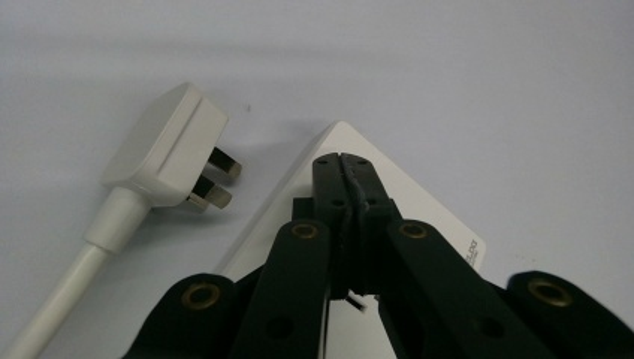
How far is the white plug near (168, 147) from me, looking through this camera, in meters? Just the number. 0.089
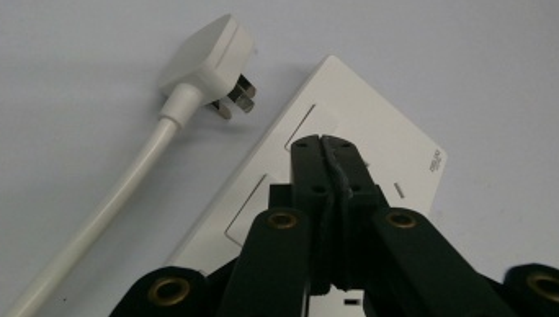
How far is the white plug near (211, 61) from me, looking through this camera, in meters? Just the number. 0.136
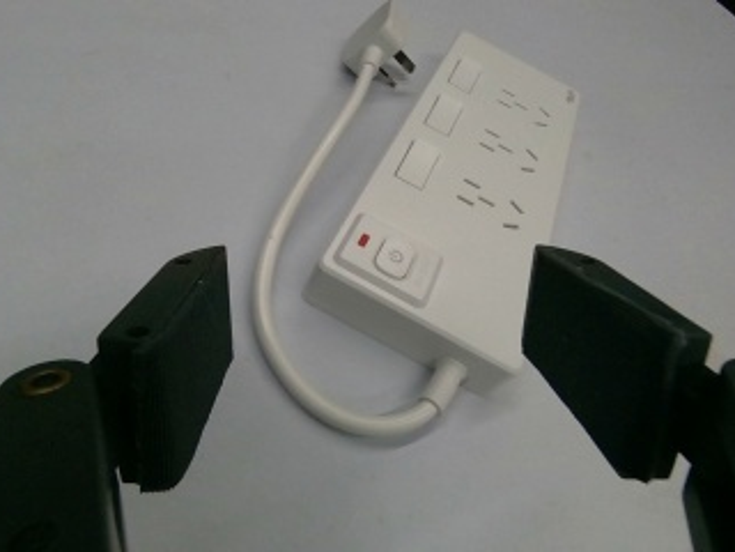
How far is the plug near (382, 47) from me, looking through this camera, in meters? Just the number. 0.269
